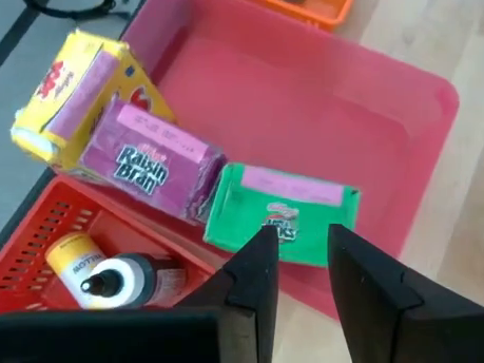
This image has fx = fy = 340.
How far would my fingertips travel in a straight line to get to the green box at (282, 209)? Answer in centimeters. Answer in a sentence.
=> Measured from the fingertips, the green box at (282, 209) is 6 cm away.
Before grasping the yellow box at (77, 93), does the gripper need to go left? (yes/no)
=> Yes
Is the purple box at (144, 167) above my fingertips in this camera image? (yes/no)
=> Yes.
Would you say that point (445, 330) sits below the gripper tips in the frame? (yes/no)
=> Yes.
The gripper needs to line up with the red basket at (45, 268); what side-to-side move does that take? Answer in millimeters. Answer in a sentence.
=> For the fingers to line up with the red basket at (45, 268), the hand should shift 189 mm left.
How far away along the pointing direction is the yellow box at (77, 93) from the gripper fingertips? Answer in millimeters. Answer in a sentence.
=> The fingertips would draw level with the yellow box at (77, 93) after a forward move of 90 mm.
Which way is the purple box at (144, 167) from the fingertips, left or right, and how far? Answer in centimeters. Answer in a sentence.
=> With respect to the gripper tips, the lateral displacement of the purple box at (144, 167) is 8 cm left.
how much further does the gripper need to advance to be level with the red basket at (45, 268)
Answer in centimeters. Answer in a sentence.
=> The axial distance from the jaws to the red basket at (45, 268) is 13 cm.
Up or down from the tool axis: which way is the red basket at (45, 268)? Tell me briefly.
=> You'd move down.
